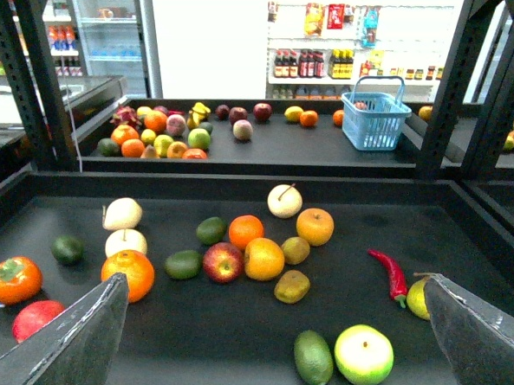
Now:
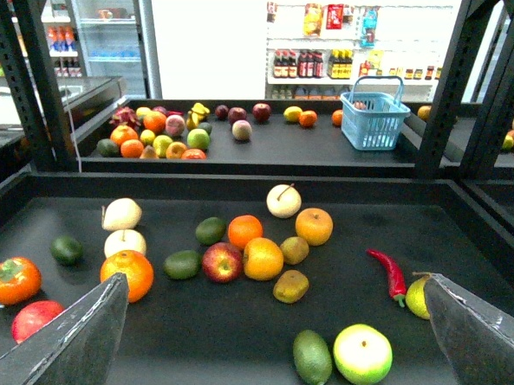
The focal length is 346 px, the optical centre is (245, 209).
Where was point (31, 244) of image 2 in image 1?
[32, 243]
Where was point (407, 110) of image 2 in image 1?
[408, 110]
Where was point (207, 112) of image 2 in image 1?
[208, 111]
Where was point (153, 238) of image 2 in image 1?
[154, 238]
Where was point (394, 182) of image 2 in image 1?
[395, 182]
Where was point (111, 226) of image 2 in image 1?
[112, 225]
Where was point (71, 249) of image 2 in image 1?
[72, 249]
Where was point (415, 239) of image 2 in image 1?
[416, 239]
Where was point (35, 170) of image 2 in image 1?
[36, 170]
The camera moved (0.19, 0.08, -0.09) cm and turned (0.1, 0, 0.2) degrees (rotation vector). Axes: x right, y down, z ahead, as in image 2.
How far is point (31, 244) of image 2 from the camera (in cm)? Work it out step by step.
Match in image 1: (32, 243)
Lens distortion: small
With the camera's turn undone = (32, 243) rotated by (-0.1, 0, -0.2) degrees = (32, 244)
Shift in x = 32 - 31 = 1 px, too small to triangulate
Depth: about 79.6 cm
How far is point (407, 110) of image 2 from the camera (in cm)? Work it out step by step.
Match in image 1: (408, 110)
Lens distortion: small
With the camera's turn undone = (408, 110) rotated by (-0.1, 0, -0.2) degrees = (408, 110)
Shift in x = 408 - 407 = 1 px, too small to triangulate
Depth: about 130.6 cm
